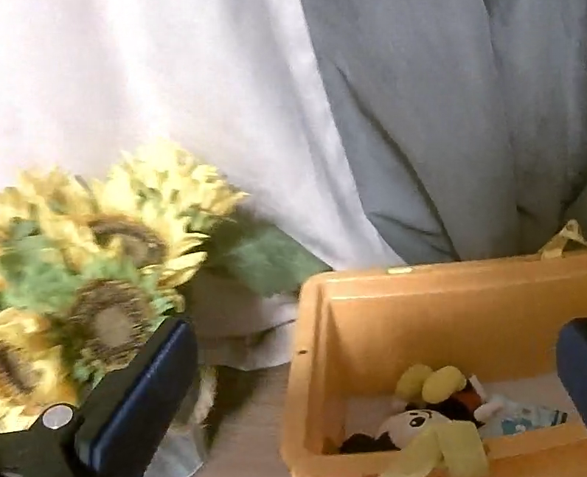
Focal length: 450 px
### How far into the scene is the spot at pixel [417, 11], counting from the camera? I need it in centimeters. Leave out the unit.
27.6

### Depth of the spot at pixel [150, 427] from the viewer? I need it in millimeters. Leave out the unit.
87

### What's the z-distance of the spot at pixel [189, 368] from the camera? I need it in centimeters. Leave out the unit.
10.7

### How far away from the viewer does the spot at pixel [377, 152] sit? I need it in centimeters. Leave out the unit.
41.5

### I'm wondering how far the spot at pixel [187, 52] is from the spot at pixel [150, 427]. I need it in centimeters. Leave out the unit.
29.5

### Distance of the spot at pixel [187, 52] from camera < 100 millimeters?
No.

